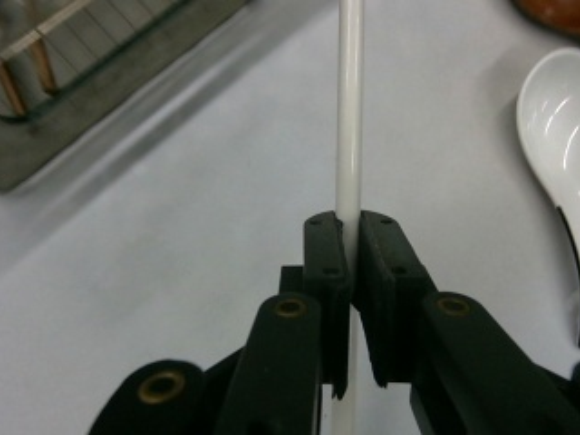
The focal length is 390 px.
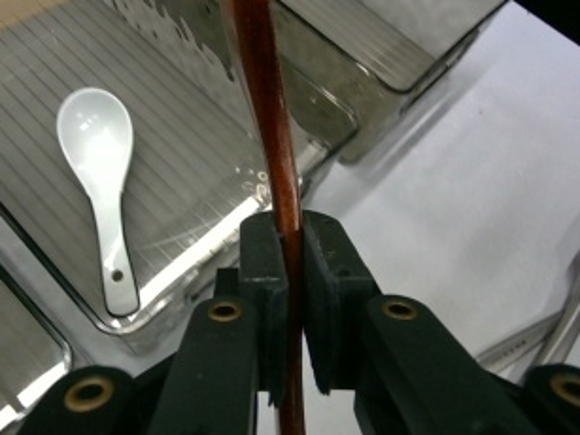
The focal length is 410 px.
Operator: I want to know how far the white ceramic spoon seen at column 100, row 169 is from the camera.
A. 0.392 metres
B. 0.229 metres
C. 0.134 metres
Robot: B
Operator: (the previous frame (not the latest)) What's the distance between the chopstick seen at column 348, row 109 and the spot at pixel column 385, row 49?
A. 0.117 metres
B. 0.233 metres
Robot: A
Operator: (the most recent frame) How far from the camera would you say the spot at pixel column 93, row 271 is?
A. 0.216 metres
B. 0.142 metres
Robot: A
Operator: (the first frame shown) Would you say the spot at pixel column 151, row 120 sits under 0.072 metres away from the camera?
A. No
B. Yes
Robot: A
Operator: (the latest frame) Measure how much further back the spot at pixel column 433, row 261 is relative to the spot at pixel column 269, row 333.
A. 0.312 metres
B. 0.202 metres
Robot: B
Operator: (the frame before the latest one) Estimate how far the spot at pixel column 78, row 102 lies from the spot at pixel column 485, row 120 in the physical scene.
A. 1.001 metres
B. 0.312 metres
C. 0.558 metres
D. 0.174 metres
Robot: D
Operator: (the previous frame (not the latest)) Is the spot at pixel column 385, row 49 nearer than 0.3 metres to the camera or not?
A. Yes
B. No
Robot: A
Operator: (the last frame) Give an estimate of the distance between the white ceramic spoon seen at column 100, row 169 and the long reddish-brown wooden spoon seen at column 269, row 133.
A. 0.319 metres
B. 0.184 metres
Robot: B
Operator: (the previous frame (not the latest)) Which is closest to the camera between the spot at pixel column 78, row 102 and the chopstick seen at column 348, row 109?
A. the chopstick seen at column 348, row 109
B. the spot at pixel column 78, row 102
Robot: A
